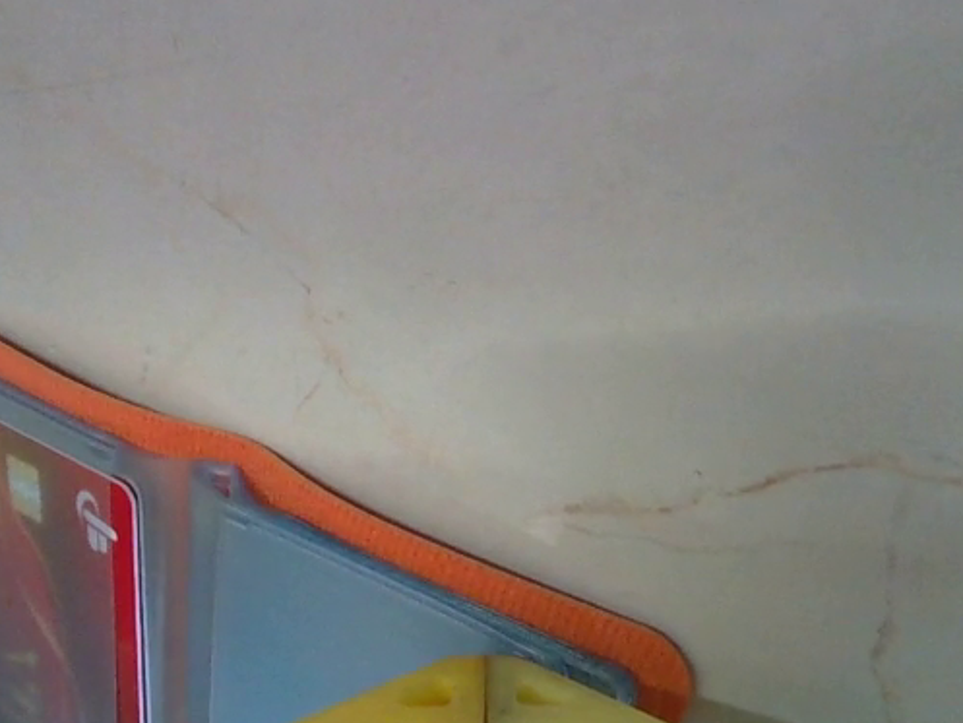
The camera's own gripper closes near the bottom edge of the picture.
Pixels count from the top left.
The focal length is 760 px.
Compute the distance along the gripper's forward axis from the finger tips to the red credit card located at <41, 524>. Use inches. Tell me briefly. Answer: Approximately 1.6 inches.
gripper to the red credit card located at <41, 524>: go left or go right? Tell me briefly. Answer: Easy: left.
